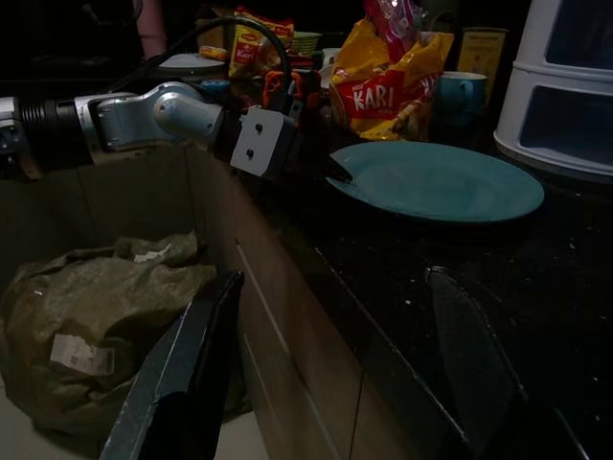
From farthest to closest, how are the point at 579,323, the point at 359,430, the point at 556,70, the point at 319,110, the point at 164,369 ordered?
the point at 319,110, the point at 556,70, the point at 359,430, the point at 579,323, the point at 164,369

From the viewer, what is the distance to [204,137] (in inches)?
12.94

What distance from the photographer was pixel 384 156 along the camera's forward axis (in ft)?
1.545

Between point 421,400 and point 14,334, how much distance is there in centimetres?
80.0

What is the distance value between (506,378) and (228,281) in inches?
2.54

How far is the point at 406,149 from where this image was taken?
1.597 feet

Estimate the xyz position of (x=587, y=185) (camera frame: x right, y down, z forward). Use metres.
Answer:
(0.312, -0.038, 0.429)

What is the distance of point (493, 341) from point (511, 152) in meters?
0.508

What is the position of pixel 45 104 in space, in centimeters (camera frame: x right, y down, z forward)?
(-20.8, -9.0, 30.3)

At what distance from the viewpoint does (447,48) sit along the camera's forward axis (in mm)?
554

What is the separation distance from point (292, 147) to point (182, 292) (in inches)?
23.50

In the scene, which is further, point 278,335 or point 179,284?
point 179,284

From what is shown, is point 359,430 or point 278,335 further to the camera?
point 278,335

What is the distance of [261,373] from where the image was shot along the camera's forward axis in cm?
65.9

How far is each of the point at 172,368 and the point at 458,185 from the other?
0.388 metres

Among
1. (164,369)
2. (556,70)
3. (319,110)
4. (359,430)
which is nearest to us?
(164,369)

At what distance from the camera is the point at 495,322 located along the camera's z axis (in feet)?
0.264

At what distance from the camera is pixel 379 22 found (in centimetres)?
53.9

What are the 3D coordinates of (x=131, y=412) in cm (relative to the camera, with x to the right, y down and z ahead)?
(-2.9, 3.2, 6.2)

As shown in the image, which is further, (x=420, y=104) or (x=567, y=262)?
(x=420, y=104)

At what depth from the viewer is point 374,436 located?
278 millimetres

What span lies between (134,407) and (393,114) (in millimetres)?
534

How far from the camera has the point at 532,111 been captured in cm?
48.8
